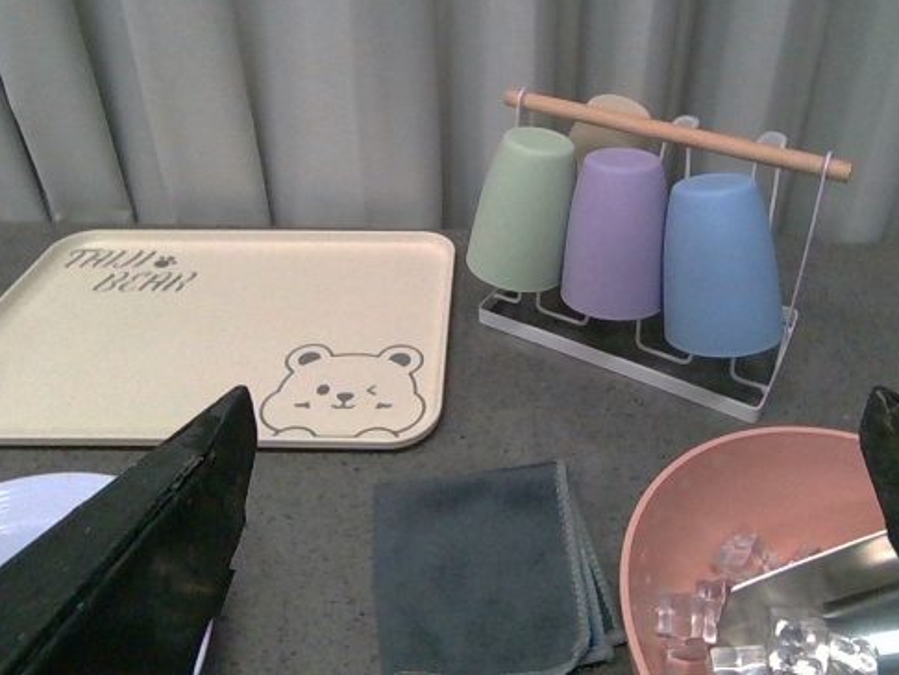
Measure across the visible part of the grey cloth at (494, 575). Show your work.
Real size ≈ 12.1 cm
Endpoints: (375, 591), (595, 563)
Apparent size = √((595 - 375)² + (591 - 563)²) = 222 px
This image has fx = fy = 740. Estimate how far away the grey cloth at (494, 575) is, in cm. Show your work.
Distance = focal length · real size / apparent size = 740 · 12.1 / 222 = 40.3 cm
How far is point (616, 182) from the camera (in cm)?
48.9
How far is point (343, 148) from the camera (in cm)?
70.3
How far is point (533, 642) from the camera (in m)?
0.368
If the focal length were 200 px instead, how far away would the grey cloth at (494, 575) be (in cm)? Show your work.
Distance = focal length · real size / apparent size = 200 · 12.1 / 222 = 10.9 cm
